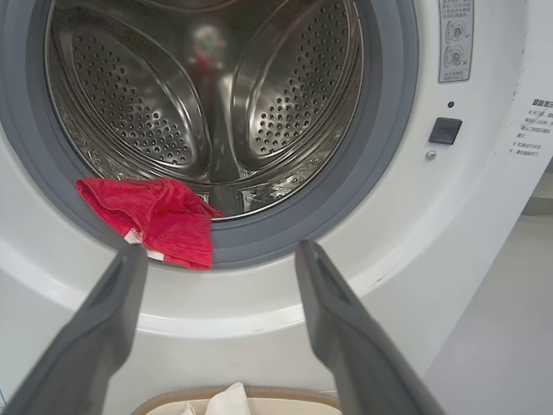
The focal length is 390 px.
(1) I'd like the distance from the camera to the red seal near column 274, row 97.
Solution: No red seal in this image.
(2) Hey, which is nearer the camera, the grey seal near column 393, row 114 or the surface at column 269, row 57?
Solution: The grey seal near column 393, row 114.
